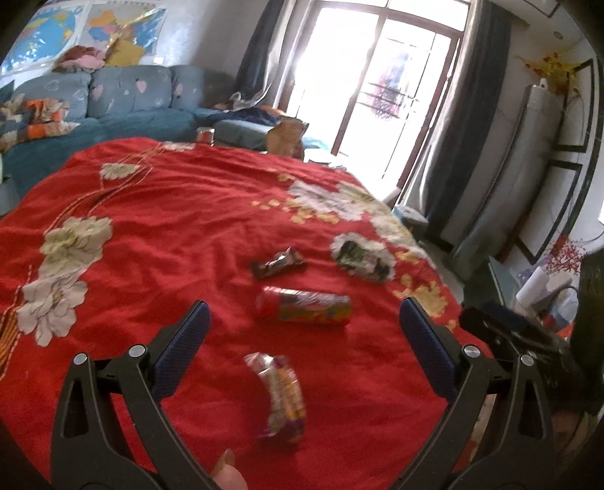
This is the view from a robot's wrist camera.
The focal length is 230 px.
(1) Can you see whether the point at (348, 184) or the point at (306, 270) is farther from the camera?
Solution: point at (348, 184)
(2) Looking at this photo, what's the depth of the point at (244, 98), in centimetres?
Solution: 213
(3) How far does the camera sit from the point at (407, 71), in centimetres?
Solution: 170
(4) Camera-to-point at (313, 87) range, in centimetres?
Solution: 222
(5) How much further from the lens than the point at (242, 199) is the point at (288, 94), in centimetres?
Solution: 196
